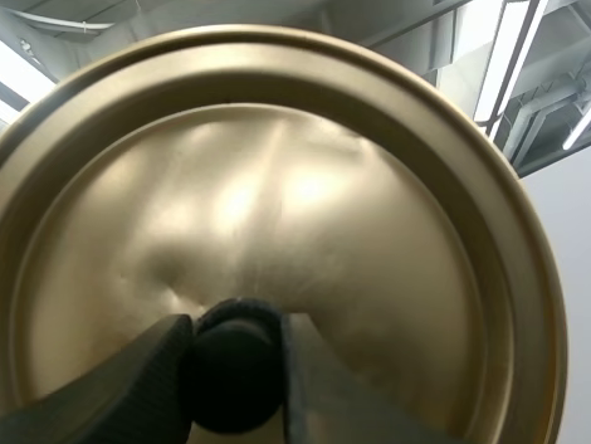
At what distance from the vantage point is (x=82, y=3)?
218.5cm

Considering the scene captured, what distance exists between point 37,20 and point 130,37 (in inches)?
16.31

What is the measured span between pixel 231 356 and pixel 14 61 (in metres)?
2.014

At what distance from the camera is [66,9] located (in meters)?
2.194

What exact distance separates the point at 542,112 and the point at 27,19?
3.664 meters

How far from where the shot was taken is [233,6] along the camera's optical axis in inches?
85.17

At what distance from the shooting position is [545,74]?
354.8 cm

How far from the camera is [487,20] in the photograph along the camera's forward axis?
2525 mm

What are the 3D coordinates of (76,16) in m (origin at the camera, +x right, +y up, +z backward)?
(-1.024, 0.958, -2.237)

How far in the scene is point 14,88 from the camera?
1.840 metres

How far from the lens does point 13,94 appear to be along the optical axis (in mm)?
1855

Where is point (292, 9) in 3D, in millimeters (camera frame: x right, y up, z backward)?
(-14, 980, -2227)

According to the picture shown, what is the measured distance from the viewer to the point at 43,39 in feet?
7.269

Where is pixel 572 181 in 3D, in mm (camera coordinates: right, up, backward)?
(268, 39, -471)

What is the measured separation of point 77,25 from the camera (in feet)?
7.448
